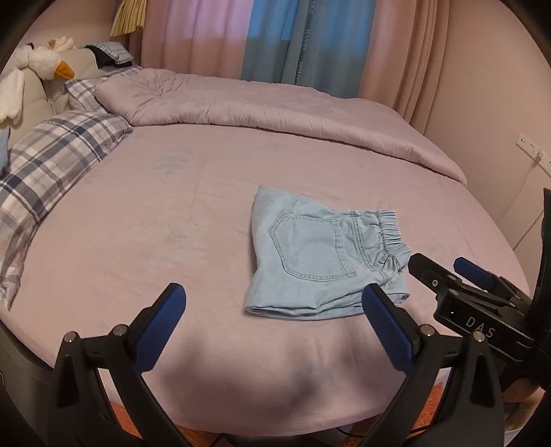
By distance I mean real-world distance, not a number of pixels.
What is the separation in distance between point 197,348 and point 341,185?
0.43 metres

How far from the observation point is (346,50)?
100.2 cm

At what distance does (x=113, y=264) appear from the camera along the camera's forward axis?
23.0 centimetres

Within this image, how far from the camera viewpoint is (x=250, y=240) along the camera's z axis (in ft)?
1.00

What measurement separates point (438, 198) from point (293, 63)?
3.889 ft

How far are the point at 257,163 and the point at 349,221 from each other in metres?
0.27

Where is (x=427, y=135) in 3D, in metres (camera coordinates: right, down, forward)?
(1.257, -0.745, 1.314)

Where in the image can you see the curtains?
(276, 38)

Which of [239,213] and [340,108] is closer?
[239,213]

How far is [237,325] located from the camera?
21.0 centimetres

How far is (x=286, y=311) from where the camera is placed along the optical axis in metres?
0.21

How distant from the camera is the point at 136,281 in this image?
8.76 inches

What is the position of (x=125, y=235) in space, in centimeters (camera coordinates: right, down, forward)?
(-24.1, 1.6, 27.1)

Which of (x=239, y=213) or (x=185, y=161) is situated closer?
(x=239, y=213)

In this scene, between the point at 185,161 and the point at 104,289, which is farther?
the point at 185,161

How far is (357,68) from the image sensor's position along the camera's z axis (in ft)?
3.58

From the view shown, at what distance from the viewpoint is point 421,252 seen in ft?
1.10

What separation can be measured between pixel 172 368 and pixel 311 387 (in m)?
0.14
